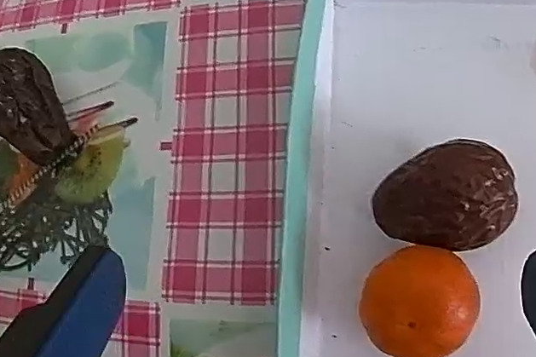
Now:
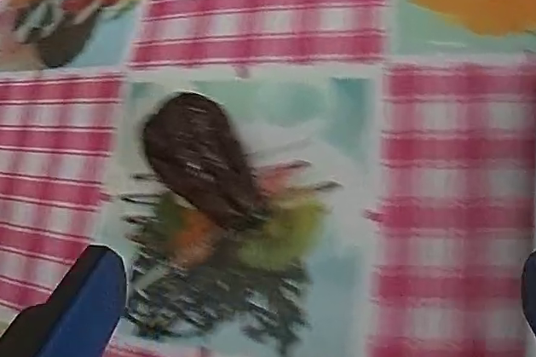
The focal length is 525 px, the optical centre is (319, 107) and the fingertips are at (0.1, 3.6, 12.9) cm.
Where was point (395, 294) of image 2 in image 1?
[188, 219]
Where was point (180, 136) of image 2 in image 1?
[0, 85]
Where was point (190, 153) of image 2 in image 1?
[8, 100]
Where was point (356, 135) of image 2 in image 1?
[153, 73]
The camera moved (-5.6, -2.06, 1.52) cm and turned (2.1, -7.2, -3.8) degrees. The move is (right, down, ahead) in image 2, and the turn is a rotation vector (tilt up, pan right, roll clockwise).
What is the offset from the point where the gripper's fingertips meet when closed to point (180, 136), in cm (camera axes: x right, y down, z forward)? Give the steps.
Same point in image 1: (0, 85)
Lens distortion: too large to triangulate
Estimated depth: about 18.9 cm
Right of the camera = (x - centre x) * depth / focal length = (180 - 319) * 18.9 / 525 = -5.0 cm
Down from the camera = (y - centre y) * depth / focal length = (136 - 107) * 18.9 / 525 = 1.0 cm
From the fingertips = (right, down, depth) - fingertips = (-5.0, 1.0, 18.9) - (0.1, 3.6, 12.9) = (-5.1, -2.6, 6.0) cm
Is that point where the fingertips would close? no
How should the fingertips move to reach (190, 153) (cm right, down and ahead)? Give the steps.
Same point in image 1: (8, 100)
Lens distortion: too large to triangulate
Estimated depth: about 18.7 cm
Right of the camera = (x - centre x) * depth / focal length = (190 - 319) * 18.7 / 525 = -4.6 cm
Down from the camera = (y - centre y) * depth / focal length = (153 - 107) * 18.7 / 525 = 1.6 cm
From the fingertips = (right, down, depth) - fingertips = (-4.6, 1.6, 18.7) - (0.1, 3.6, 12.9) = (-4.7, -2.0, 5.8) cm
Is that point where the fingertips would close? no
